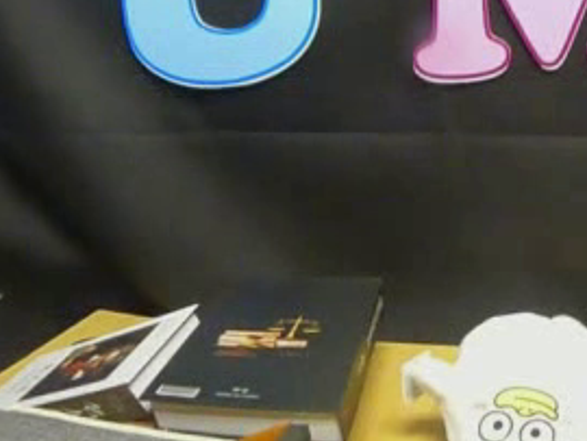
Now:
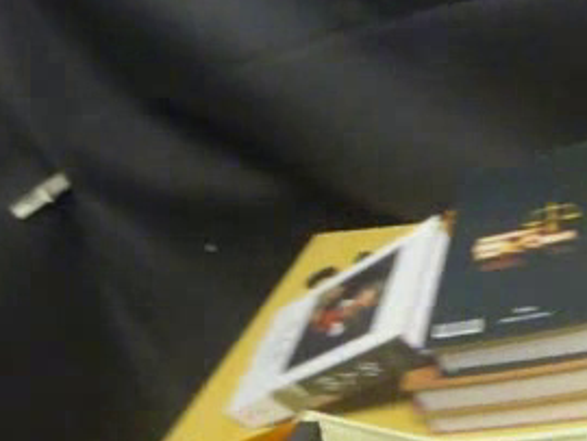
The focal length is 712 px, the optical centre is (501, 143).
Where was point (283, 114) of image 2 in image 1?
[95, 188]
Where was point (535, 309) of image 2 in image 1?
[250, 392]
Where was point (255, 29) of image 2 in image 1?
[98, 105]
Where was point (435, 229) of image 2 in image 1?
[190, 315]
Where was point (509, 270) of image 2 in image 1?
[240, 358]
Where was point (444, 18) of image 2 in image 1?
[263, 143]
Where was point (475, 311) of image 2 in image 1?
[197, 382]
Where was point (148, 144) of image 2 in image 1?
out of view
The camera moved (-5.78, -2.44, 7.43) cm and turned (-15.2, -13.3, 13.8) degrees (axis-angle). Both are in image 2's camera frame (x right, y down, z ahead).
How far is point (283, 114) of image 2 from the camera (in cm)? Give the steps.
Match in image 1: (95, 188)
Lens distortion: too large to triangulate
Depth ≈ 91.3 cm
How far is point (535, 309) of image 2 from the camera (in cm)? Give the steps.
Match in image 1: (250, 392)
Lens distortion: too large to triangulate
Depth ≈ 49.8 cm
